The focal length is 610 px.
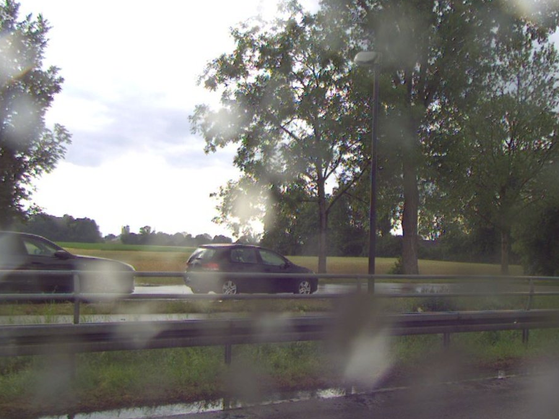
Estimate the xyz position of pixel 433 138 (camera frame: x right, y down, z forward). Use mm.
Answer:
(8048, -3486, 32480)

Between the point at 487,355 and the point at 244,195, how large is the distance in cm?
1741

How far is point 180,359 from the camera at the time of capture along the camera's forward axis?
8.07m

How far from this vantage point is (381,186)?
33553mm

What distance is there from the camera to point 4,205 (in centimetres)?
2851

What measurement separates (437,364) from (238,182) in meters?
16.7

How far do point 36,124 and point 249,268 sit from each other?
25244 millimetres

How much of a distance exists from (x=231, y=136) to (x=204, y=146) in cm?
182

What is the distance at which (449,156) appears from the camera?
32651 mm

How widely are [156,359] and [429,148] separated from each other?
26849mm

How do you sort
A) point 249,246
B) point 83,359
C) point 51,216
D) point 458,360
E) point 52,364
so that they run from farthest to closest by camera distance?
point 51,216, point 249,246, point 458,360, point 83,359, point 52,364

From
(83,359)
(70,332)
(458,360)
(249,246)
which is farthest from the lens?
(249,246)

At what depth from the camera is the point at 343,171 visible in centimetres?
2910

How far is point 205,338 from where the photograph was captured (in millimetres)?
7331

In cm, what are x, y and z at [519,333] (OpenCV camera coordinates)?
(433, 216, 1096)

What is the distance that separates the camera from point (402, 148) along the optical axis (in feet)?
93.7

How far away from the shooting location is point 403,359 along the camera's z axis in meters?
8.61

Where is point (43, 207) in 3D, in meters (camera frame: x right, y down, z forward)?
(-12.09, -0.07, 31.00)

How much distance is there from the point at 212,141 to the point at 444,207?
14.2 metres

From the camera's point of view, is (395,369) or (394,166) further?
(394,166)

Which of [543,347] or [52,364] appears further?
[543,347]

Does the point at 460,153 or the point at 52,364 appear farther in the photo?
the point at 460,153

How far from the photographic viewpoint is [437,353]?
9.19 meters
